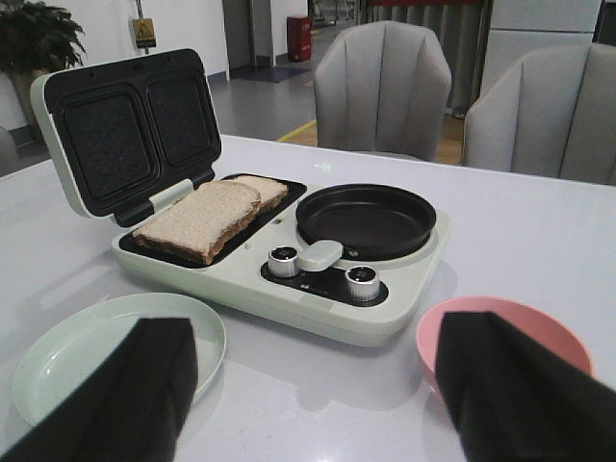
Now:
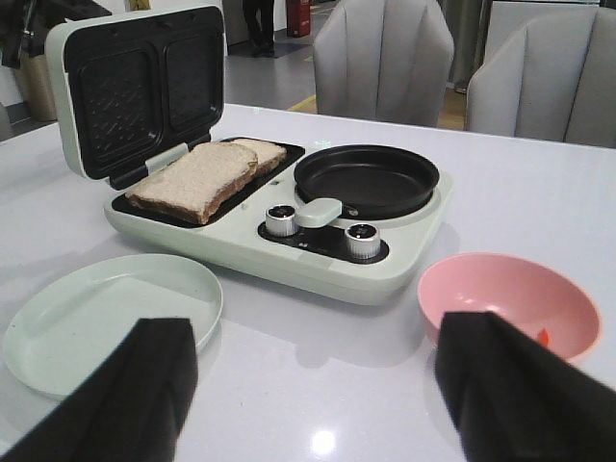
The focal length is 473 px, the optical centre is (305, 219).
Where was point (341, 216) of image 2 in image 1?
[341, 257]
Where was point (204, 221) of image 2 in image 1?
[209, 262]
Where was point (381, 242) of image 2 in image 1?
[381, 284]
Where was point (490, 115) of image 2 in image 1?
[487, 149]
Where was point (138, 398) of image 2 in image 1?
on the gripper
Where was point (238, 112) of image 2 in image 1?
[239, 144]
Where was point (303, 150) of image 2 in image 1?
[305, 187]
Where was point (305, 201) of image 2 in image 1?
[307, 242]
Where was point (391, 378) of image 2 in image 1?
[390, 422]
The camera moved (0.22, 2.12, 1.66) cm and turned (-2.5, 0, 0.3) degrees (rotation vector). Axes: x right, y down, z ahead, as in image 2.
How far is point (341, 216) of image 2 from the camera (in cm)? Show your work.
In image 1: (341, 257)
Lens distortion: small
With the camera's turn undone = (341, 257) rotated by (2.5, 0, -0.3) degrees = (341, 236)
Shift in y = 236 - 216 = 20 px
Pixels from centre = 236 - 219 = 17 px
Depth = (focal length · move down - pixels from centre · move ahead) / shift = (473 · 2.12 - 17 · 1.66) / 20 = (1002.76 - 28.22) / 20 = 974.54 / 20 = 48.7 cm
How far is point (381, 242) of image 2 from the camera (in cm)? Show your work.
In image 1: (381, 284)
Lens distortion: small
With the camera's turn undone = (381, 284) rotated by (2.5, 0, -0.3) degrees = (381, 263)
Shift in y = 263 - 242 = 21 px
Pixels from centre = 263 - 219 = 44 px
Depth = (focal length · move down - pixels from centre · move ahead) / shift = (473 · 2.12 - 44 · 1.66) / 21 = (1002.76 - 73.04) / 21 = 929.72 / 21 = 44.3 cm
